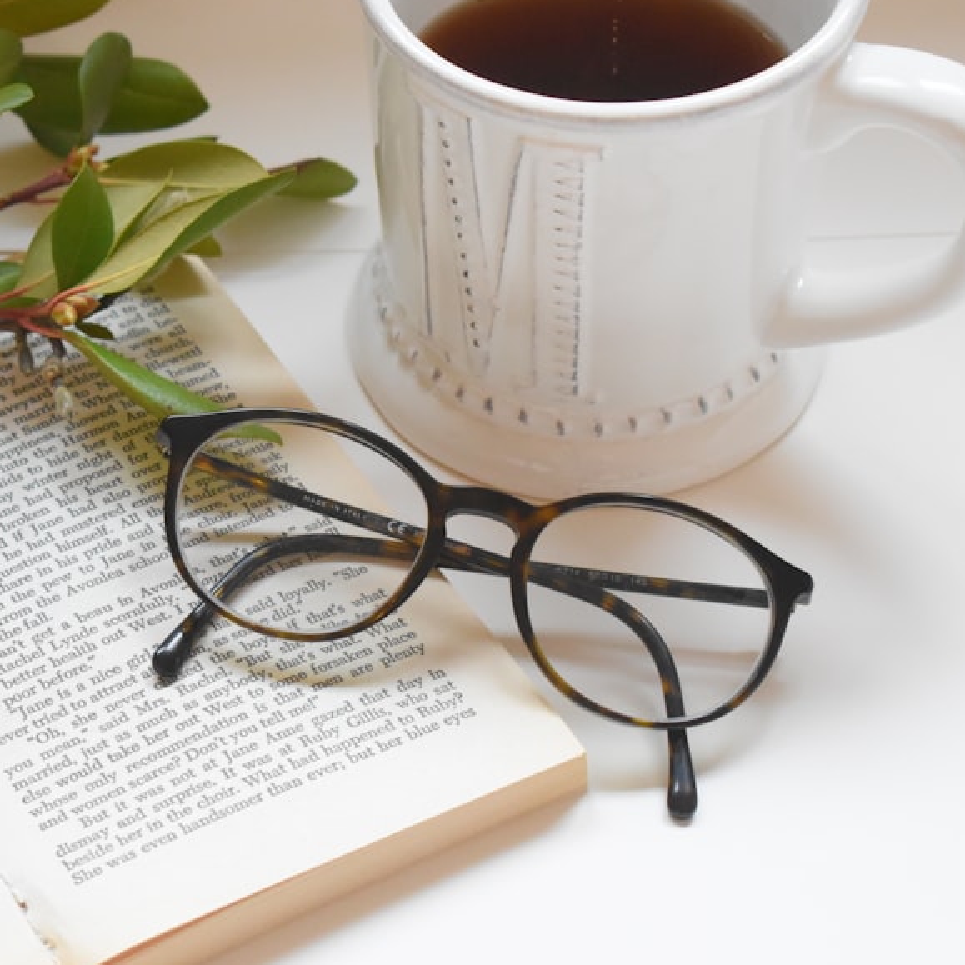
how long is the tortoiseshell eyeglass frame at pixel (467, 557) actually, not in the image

12.8 cm

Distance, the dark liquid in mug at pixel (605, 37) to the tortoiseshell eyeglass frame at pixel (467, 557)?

11.0 cm

